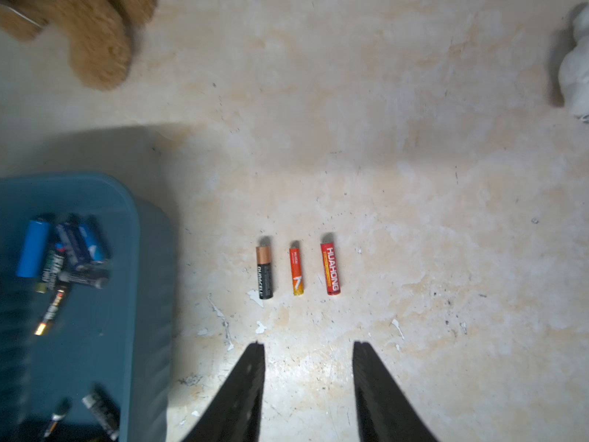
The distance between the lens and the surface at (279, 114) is 10.0 inches.
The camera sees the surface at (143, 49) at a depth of 10.2 inches.
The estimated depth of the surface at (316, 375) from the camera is 9.7 inches.
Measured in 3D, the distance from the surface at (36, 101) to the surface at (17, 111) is 0.9 inches.
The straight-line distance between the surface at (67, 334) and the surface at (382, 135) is 14.6 inches.
